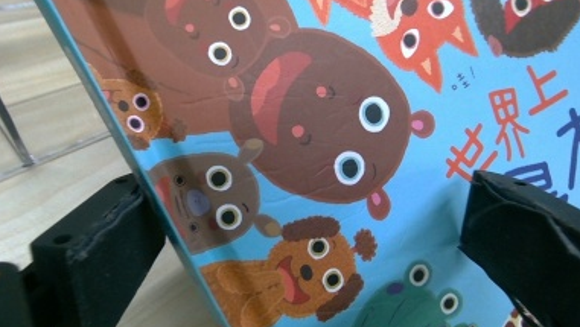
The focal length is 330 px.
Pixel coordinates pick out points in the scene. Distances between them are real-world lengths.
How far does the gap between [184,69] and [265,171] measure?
1.24 inches

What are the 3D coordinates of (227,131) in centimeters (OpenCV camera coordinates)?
(-1.5, -0.8, 8.2)

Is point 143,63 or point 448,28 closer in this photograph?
point 143,63

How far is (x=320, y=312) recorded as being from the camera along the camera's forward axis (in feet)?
0.29

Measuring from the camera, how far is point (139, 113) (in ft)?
0.25

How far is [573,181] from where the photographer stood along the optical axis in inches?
4.40

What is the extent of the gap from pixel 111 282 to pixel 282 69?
0.06 m

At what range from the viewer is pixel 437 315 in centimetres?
9.8

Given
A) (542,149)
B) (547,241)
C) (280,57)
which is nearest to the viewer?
(547,241)

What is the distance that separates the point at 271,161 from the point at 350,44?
3.8 centimetres

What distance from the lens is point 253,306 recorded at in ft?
0.28

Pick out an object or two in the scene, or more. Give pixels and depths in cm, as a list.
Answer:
- book (326,136): 8.8 cm
- cover (311,212): 8.8 cm

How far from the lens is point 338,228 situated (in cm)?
9.0

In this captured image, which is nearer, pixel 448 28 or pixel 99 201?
pixel 99 201

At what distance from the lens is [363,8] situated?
9.0 cm

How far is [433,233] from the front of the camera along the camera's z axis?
3.72 inches

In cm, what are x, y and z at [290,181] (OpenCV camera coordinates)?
(0.0, 0.5, 8.6)
